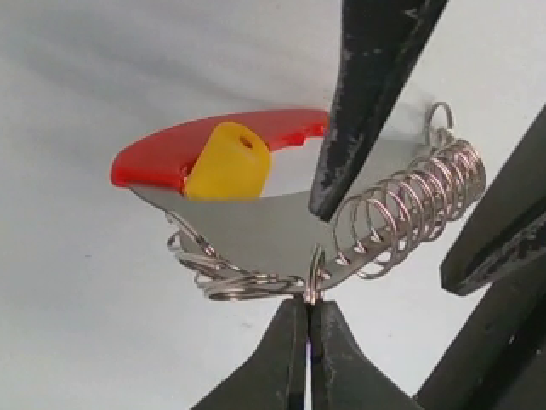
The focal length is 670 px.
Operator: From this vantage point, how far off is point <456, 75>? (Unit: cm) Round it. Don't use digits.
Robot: twenty-eight centimetres
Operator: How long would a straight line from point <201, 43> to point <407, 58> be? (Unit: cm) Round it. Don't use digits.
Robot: nineteen centimetres
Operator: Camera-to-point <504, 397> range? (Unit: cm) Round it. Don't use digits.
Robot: thirty-three centimetres
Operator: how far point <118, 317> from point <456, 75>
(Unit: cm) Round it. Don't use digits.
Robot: nineteen centimetres
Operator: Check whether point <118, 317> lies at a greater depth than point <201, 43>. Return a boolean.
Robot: true
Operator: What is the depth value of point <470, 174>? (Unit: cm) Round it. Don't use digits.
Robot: twenty-one centimetres
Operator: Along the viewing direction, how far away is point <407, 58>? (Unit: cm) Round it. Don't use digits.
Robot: nine centimetres
